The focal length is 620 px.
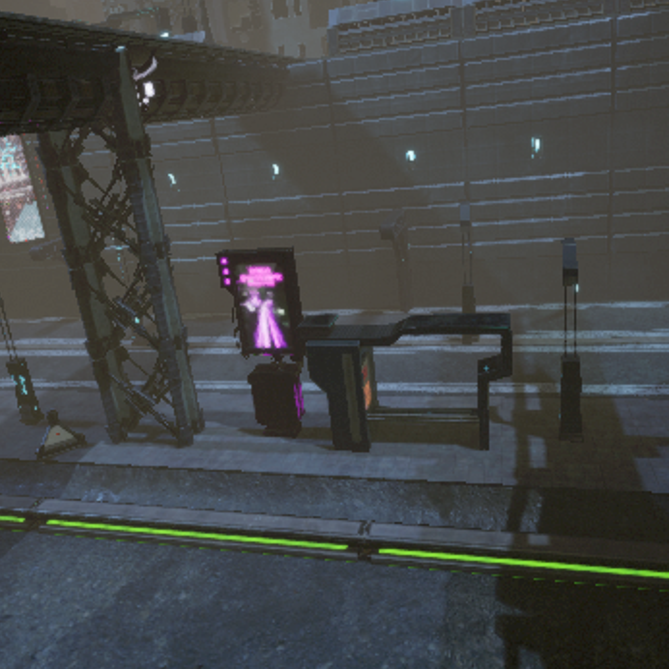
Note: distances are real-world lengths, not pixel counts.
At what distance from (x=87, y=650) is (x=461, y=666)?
8.18 metres

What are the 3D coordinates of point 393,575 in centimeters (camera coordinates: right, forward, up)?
(141, 1529, -578)

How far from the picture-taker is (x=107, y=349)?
1954 centimetres

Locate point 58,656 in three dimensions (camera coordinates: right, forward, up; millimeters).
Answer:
(-6150, 14050, -7132)

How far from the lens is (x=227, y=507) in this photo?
1812 centimetres

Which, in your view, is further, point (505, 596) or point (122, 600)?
point (122, 600)

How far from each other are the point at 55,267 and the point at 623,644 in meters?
32.8

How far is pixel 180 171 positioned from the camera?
103 ft

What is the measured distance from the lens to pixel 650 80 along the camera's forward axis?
24.6 metres

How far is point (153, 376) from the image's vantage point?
766 inches

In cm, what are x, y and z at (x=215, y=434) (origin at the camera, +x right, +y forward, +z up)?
(-396, 2065, -325)

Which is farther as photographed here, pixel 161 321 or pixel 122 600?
pixel 161 321

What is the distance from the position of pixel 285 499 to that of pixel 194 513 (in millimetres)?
2539

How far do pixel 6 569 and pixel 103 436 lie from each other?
17.5ft

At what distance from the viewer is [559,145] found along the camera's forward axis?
26511 millimetres

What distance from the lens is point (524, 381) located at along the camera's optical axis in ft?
71.3

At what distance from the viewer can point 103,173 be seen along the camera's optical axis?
32.4m

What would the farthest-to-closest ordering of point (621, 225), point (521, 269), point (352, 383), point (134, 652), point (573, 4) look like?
point (521, 269) > point (621, 225) > point (573, 4) > point (352, 383) > point (134, 652)

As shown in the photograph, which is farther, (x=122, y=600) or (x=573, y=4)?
(x=573, y=4)

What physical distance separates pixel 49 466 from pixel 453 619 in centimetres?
1360

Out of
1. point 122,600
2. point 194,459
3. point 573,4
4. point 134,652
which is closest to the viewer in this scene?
point 134,652

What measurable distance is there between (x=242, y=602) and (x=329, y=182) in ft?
66.0

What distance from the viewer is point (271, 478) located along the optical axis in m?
18.1
